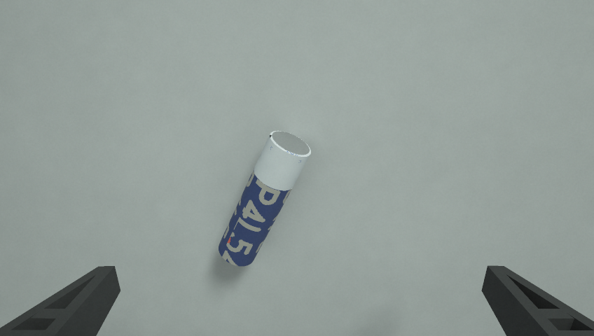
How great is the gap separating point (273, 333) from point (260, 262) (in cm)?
4.0

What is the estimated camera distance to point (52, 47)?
122 millimetres

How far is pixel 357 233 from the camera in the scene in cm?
13.7

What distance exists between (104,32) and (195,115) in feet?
0.122

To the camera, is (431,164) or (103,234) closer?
(431,164)

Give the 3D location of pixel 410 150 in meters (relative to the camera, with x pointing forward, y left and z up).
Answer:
(0.121, -0.037, 0.006)

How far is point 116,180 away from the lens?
0.141 meters

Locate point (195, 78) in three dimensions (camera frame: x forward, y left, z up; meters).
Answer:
(0.120, 0.033, 0.029)

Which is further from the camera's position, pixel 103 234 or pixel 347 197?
pixel 103 234

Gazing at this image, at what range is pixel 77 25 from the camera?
0.385 ft

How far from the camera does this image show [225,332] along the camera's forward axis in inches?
6.70

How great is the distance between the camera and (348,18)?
106mm

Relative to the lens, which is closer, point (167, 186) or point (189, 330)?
point (167, 186)

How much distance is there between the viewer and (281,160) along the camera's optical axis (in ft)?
0.369

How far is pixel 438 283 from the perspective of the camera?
14.3 centimetres

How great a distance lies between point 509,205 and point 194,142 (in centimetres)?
10.9

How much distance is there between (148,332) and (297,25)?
0.156 m
